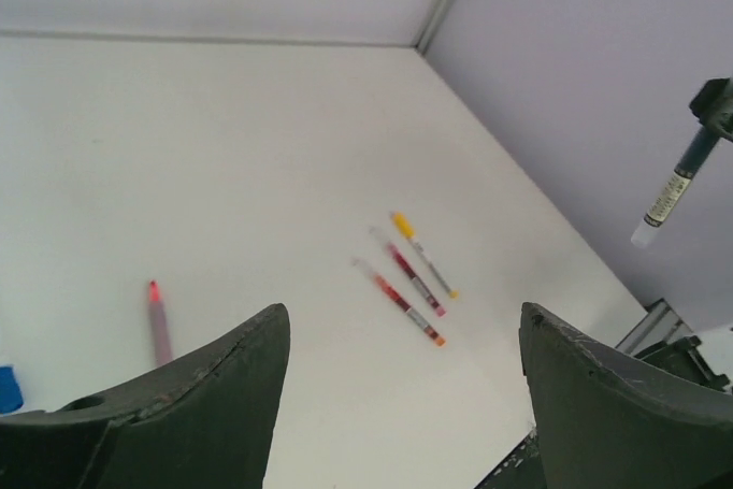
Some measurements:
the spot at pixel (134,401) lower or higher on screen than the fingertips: lower
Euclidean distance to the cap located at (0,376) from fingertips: 36.0 cm
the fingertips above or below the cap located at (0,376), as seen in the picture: above
